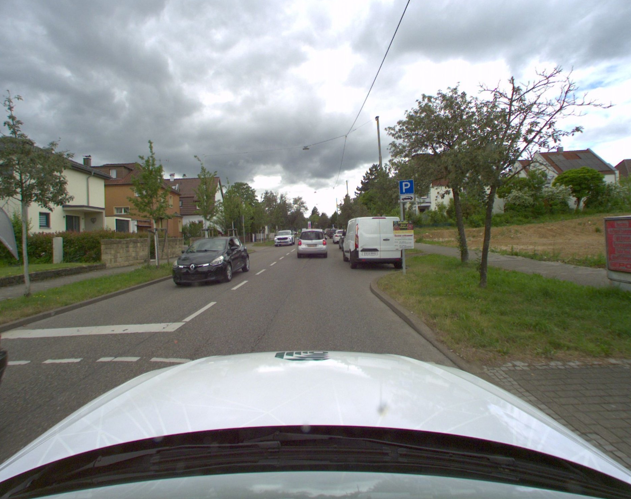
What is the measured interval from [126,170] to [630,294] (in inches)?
1551

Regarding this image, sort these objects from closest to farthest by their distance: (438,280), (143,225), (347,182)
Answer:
(438,280)
(143,225)
(347,182)

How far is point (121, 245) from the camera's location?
1555 cm

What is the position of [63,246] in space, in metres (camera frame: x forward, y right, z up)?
(14.80, -12.03, 0.14)

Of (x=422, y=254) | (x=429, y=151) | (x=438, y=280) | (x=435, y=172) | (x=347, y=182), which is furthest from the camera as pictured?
(x=347, y=182)

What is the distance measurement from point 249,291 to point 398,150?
6829 millimetres

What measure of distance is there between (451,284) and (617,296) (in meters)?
2.88

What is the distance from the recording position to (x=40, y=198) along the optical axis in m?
7.61

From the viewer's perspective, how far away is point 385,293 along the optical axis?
733 cm

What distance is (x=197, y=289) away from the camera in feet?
29.5

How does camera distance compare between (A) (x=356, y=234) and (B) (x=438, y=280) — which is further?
(A) (x=356, y=234)

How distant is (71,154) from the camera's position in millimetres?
7884

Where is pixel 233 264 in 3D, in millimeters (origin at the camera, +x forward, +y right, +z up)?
(10724, -2775, -469)

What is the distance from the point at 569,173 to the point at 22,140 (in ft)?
189

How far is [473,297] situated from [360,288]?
2.82 meters

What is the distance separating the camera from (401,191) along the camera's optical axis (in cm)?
993

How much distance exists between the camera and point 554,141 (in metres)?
6.43

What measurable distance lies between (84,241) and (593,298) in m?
17.9

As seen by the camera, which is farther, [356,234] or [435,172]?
[356,234]

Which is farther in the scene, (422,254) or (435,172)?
(422,254)

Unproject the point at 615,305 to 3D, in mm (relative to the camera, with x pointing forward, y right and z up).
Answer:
(5263, 4514, -824)

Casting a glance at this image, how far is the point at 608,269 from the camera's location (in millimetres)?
6175

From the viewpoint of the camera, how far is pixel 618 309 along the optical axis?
16.8 ft
